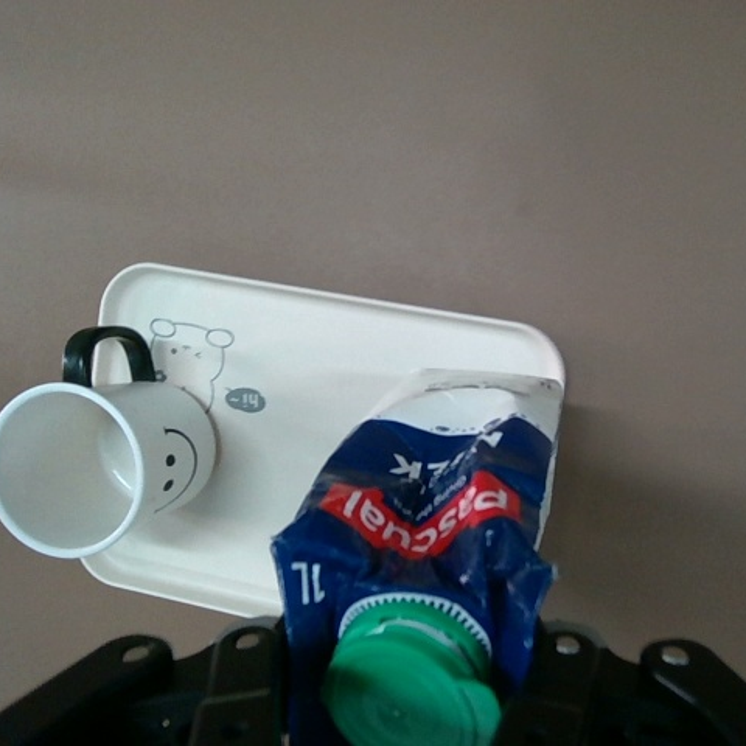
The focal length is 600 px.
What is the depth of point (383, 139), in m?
0.377
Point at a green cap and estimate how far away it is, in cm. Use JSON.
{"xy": [407, 669], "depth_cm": 10.1}
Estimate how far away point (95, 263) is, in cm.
40.4
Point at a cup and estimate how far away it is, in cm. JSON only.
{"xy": [83, 459], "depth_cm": 37.6}
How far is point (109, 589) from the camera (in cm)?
41.7
